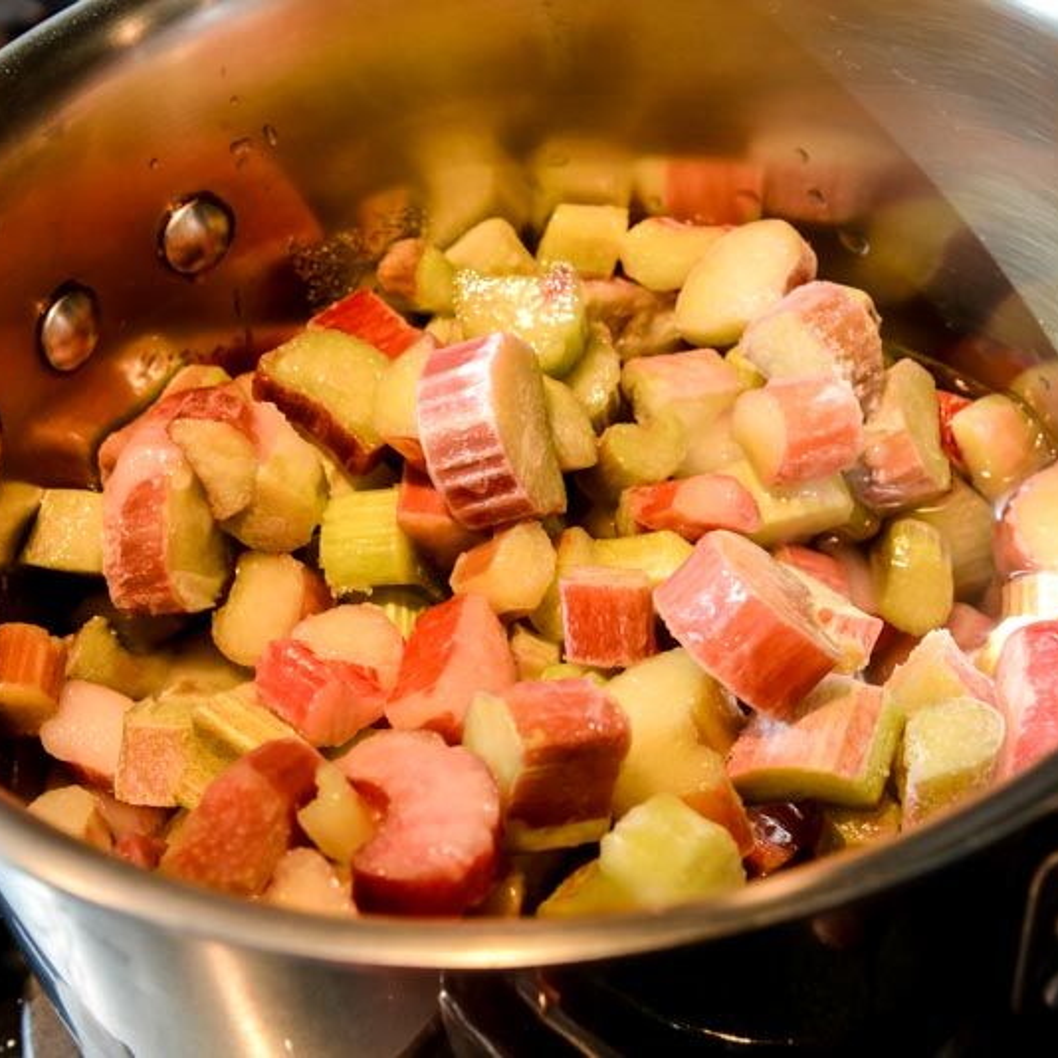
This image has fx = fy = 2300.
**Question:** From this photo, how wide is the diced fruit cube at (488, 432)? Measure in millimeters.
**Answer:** 20 millimeters

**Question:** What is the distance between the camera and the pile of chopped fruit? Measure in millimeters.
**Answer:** 364 millimeters

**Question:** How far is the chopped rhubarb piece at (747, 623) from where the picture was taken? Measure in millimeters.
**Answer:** 331 millimeters

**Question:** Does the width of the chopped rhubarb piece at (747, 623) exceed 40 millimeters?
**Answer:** No

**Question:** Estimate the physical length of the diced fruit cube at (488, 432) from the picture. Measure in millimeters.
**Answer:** 29 millimeters

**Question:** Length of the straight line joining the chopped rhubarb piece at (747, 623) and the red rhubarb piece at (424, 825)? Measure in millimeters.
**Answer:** 58 millimeters

